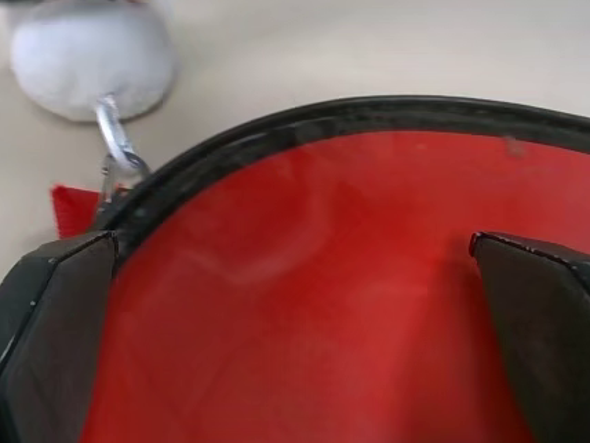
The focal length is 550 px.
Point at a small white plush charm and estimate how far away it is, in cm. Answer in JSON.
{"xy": [90, 43], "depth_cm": 15.2}
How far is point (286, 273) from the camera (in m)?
0.109
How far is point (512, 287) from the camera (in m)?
0.092
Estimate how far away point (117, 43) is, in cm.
15.6
